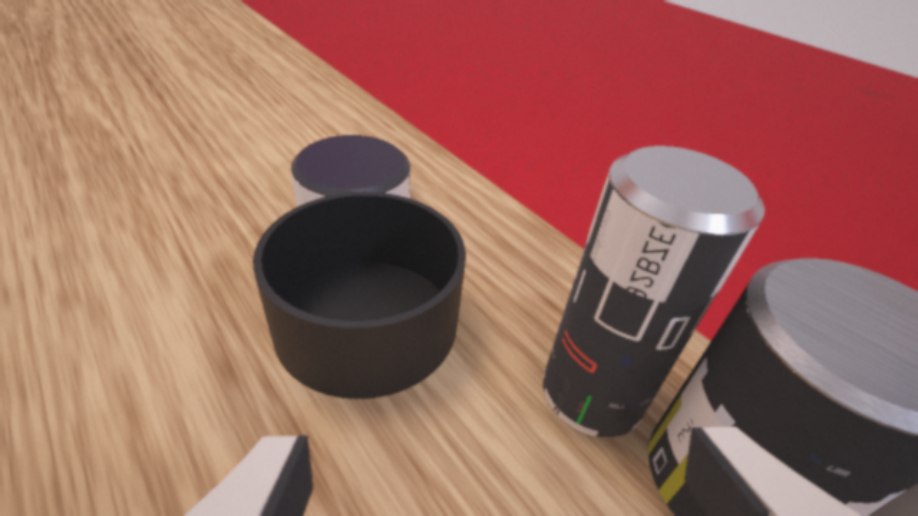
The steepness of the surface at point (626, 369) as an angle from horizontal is 90°.
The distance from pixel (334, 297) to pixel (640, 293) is 18.3 cm.
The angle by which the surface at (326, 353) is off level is 90°.
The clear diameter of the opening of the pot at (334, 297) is 9.8 cm.
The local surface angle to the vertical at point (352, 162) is 90°.
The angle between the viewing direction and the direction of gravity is 49°.
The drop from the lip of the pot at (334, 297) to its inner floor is 5.2 cm.
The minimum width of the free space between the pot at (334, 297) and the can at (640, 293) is 5.2 cm.
